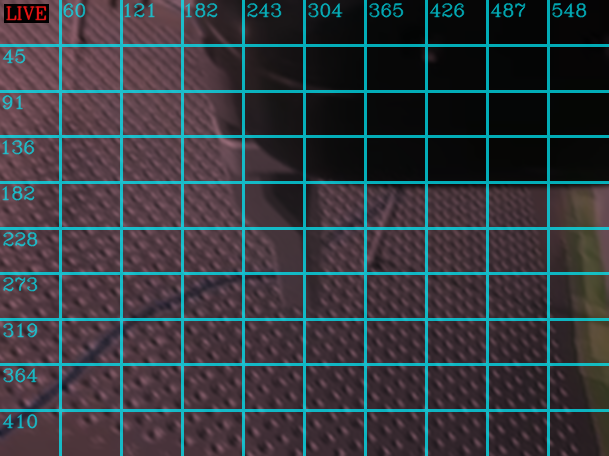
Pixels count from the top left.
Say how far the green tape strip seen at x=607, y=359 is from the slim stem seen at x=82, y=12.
The distance is about 631 mm.

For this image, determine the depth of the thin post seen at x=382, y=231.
Close to 730 mm.

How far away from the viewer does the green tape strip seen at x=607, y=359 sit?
About 723 mm from the camera.

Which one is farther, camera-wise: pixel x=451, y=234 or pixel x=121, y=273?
I think pixel x=451, y=234.

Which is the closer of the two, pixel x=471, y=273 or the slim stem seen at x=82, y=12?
The closer one is pixel x=471, y=273.

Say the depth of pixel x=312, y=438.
Depth: 571 mm.

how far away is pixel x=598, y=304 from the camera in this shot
That's 791 mm.

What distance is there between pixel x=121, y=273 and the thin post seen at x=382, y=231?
approx 219 mm

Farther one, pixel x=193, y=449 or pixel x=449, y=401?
Pixel x=449, y=401 is farther.

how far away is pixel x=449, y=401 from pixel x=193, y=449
Looks like 201 mm.

